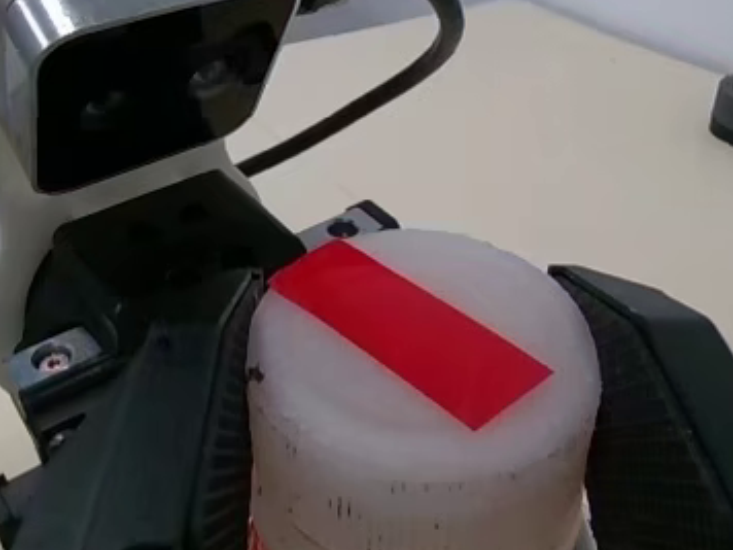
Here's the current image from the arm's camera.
<question>Please report the distance between the lens and the point at column 311, row 464. Answer in centimeters. A rough figure will do. Use a full sentence.</question>
<answer>The point at column 311, row 464 lies at roughly 8 cm from the camera.</answer>
<question>How much further away from here is the point at column 1, row 266 than the point at column 305, row 371 in centimeters? A rough figure will do. Use a full sentence.</question>
<answer>The point at column 1, row 266 is farther from the camera than the point at column 305, row 371 by 7 cm.</answer>
<question>Range to the point at column 439, row 334 in centimeters? A rough figure will do. Use a full sentence.</question>
<answer>The picture puts the point at column 439, row 334 at a depth of 9 cm.</answer>
<question>Tell me the distance between the camera and the point at column 311, row 518. Answer in centimeters. A rough figure will do. Use a full sentence.</question>
<answer>In this image, the depth of the point at column 311, row 518 is roughly 8 cm.</answer>
<question>How far off is the point at column 52, row 239 from whoever took this picture in centimeters? A rough figure will do. Use a full sentence.</question>
<answer>The point at column 52, row 239 appears at a camera distance of 15 cm.</answer>
<question>Does the point at column 400, row 279 lie beyond 20 cm of the camera? Reply YES or NO.</question>
<answer>NO</answer>
<question>How far apart, point to point, are the point at column 400, row 279 and the point at column 52, row 239 in centimeters? A rough figure will do. Use a full sentence.</question>
<answer>Measured in 3D, the distance from the point at column 400, row 279 to the point at column 52, row 239 is 8 cm.</answer>
